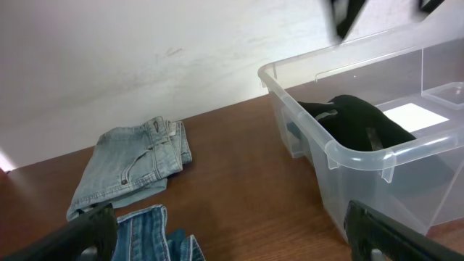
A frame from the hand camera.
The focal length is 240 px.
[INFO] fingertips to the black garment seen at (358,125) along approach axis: 20.6 cm.
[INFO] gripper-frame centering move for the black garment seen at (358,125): Right: 16.4 cm, then down: 5.6 cm.
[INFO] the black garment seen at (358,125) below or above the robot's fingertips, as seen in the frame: Above.
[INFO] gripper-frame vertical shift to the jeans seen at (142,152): Down: 17.5 cm.
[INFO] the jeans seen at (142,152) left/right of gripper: Left.
